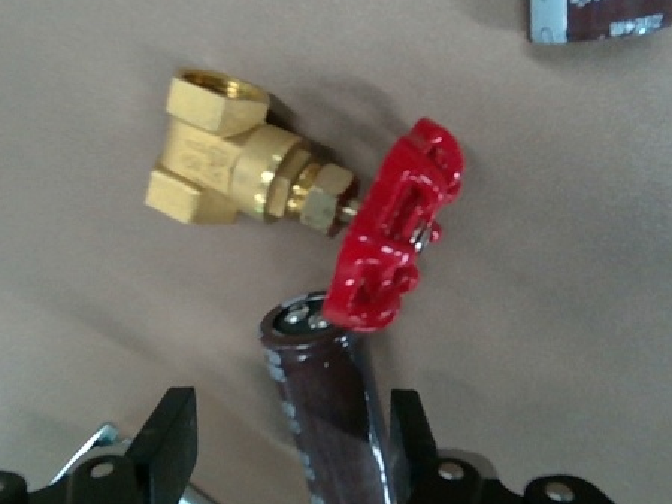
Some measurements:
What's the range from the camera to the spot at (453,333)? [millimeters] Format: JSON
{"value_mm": 173}

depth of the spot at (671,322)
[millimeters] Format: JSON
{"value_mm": 164}

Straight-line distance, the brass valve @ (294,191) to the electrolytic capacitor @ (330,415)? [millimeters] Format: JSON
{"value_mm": 61}

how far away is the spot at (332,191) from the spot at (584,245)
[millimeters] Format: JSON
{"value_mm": 74}

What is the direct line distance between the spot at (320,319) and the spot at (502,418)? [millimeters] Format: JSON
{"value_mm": 70}

